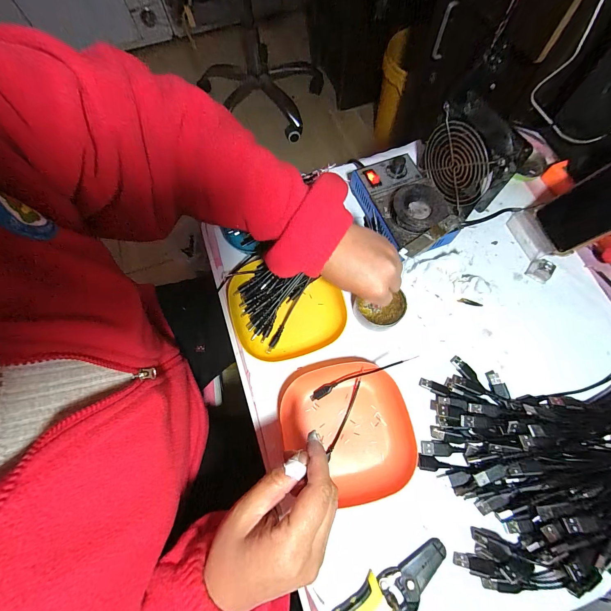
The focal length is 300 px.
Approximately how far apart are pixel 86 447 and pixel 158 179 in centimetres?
23.1

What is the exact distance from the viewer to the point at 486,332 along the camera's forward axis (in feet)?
1.28

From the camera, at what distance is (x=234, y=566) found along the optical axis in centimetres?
20.1

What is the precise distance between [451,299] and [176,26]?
5.689ft

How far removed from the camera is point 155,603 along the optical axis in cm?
20.6

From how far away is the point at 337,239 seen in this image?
0.29 metres

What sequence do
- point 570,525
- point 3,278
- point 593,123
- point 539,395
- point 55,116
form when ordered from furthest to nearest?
point 593,123
point 539,395
point 570,525
point 55,116
point 3,278

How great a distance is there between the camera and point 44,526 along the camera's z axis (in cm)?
16.3

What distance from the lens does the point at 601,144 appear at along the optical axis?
41.6cm

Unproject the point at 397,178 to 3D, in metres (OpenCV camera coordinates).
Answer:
(0.134, -0.184, 0.429)

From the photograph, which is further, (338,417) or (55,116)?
(338,417)

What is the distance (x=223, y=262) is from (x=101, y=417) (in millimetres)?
266

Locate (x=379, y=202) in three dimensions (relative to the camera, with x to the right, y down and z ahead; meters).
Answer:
(0.103, -0.143, 0.412)

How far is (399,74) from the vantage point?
910 mm

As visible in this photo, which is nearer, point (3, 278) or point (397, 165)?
point (3, 278)

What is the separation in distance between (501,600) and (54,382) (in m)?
0.46

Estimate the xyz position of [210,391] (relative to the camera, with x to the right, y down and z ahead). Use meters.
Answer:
(-0.182, 0.165, 0.566)

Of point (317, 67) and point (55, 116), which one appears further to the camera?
point (317, 67)

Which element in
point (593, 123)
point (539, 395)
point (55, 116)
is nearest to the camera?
point (55, 116)

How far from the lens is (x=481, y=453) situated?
32.3 centimetres

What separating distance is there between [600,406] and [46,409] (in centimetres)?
53.4

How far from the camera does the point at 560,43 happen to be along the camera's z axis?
0.46 meters

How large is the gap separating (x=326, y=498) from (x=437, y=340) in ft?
0.83
